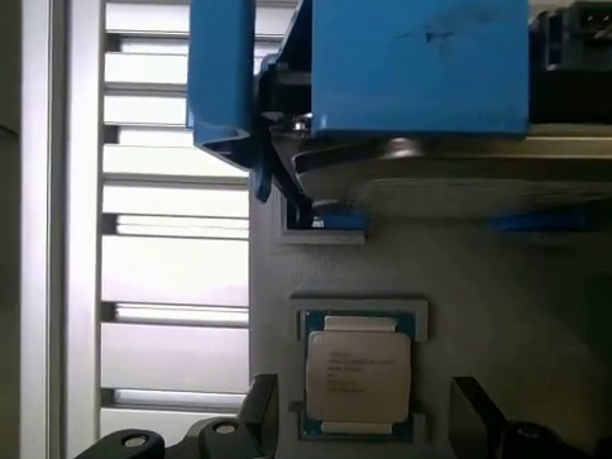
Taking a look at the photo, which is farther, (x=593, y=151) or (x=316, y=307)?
(x=316, y=307)

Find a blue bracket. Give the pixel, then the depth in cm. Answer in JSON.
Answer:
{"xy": [419, 60], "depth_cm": 5.9}

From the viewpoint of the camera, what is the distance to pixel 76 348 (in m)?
0.228

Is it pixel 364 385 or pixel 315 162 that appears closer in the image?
pixel 315 162

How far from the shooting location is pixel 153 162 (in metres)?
0.226

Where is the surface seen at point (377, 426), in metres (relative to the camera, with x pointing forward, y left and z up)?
(0.201, -0.030, -0.081)

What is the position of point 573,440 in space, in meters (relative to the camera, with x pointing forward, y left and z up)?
(0.207, -0.116, -0.092)

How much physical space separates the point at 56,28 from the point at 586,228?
0.237 meters

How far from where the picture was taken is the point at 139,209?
0.226 m

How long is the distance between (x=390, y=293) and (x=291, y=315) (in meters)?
0.043

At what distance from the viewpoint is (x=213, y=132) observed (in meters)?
0.059

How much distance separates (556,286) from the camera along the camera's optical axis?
0.208 meters

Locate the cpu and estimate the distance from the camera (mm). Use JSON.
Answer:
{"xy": [358, 373], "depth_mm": 201}

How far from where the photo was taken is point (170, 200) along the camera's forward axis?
22.5 centimetres

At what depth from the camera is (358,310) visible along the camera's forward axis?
0.205m

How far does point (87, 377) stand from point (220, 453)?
0.523ft

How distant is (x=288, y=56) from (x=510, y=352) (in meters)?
0.178

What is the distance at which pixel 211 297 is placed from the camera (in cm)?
22.4

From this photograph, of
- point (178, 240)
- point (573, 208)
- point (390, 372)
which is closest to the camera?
point (573, 208)
